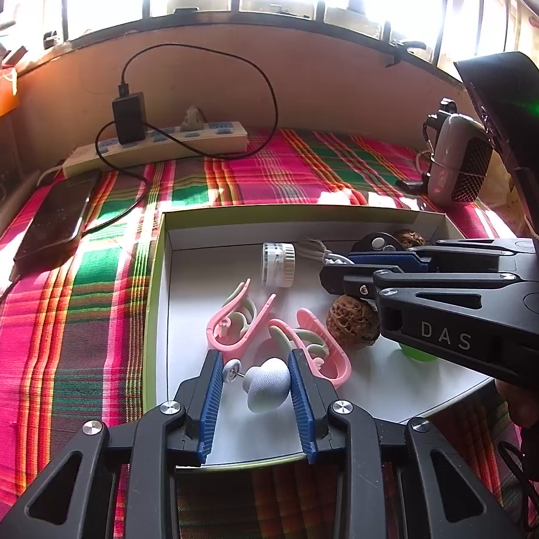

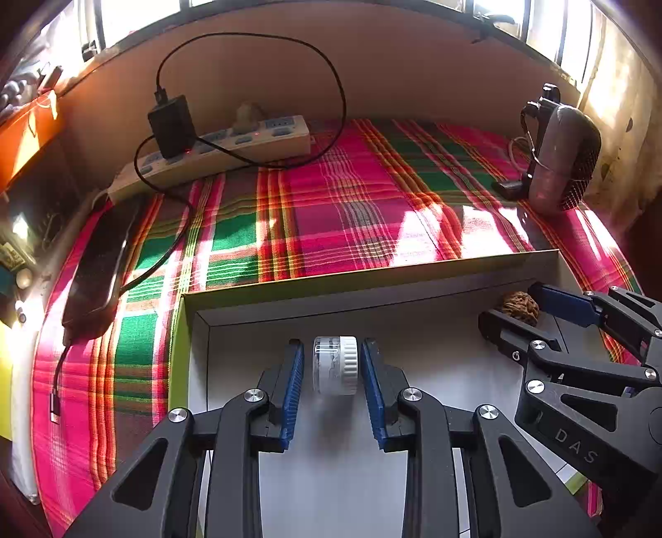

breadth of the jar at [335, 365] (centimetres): 2
